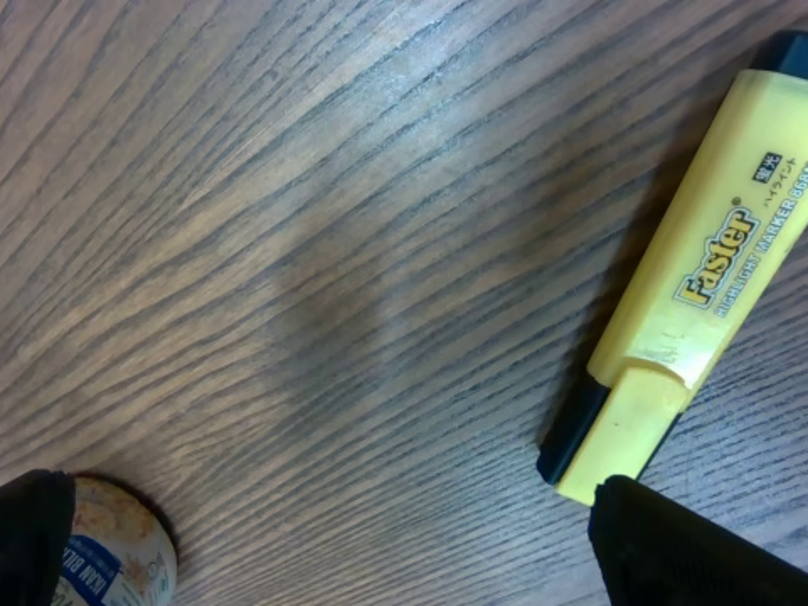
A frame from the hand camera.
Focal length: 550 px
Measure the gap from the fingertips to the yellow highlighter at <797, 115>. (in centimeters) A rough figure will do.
12 cm

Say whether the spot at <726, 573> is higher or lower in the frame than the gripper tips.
lower

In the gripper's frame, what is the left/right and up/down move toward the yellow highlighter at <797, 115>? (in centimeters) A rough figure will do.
9 cm right; 6 cm up

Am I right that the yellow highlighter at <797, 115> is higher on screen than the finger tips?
yes

